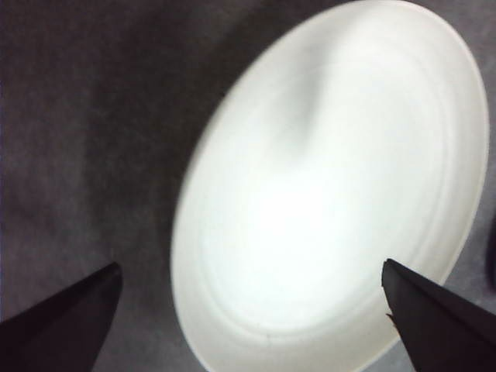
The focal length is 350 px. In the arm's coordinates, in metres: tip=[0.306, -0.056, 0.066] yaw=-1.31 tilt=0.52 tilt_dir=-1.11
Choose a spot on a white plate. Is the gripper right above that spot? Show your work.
White plate: at (338, 162)
Where the gripper would land: (208, 229)
Offset right in the image ~ 0.081 m
Offset up in the image ~ 0.023 m
Image right, in the arm's axes = (cos(yaw), sin(yaw)) = (cos(-1.31), sin(-1.31)) = (0.258, -0.966)
Image up, in the arm's axes = (-sin(yaw), cos(yaw)) = (0.966, 0.258)
Move = offset right * image right + offset up * image up = 0.081 * (0.258, -0.966) + 0.023 * (0.966, 0.258) = (0.043, -0.072) m
Goal = tip + move = (0.306, -0.056) + (0.043, -0.072) = (0.349, -0.128) m
Length of the move = sqrt(0.043**2 + (-0.072)**2) = 0.084 m
Lined up (within 0.02 m)? 0.084 >= 0.02, so no
